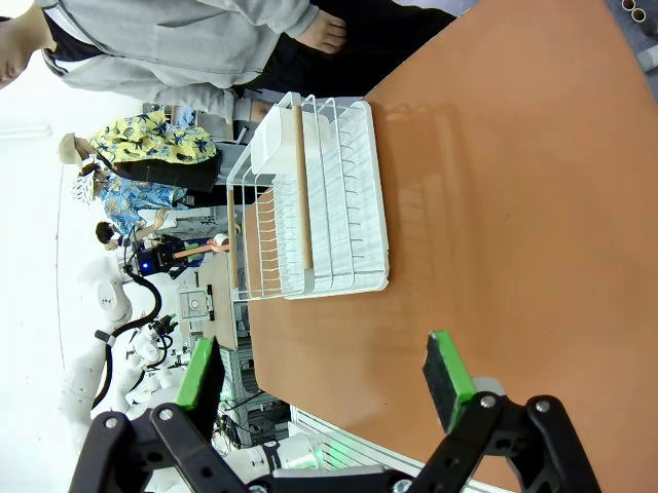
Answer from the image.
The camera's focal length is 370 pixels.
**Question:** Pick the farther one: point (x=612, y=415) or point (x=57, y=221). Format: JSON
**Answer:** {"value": "point (x=57, y=221)"}

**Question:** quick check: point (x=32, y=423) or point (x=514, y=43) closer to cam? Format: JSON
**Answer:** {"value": "point (x=514, y=43)"}

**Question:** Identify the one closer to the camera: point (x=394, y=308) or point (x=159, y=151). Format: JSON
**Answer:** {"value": "point (x=394, y=308)"}

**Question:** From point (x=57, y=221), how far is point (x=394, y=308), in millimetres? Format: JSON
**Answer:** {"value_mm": 3428}

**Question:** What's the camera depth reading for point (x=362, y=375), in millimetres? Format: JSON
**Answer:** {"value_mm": 669}

